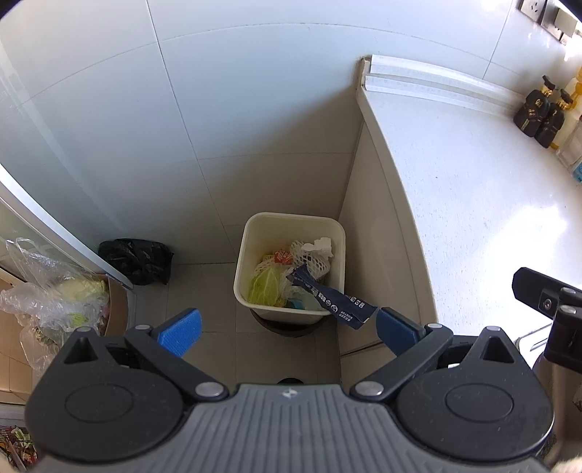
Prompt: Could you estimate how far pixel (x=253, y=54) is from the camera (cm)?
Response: 34.0 cm

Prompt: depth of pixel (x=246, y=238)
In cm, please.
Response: 56.9 cm

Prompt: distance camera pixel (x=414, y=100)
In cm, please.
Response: 38.2 cm

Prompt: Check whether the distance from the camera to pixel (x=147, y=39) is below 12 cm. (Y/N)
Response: N

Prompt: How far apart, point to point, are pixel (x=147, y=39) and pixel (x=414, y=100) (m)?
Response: 0.448 m

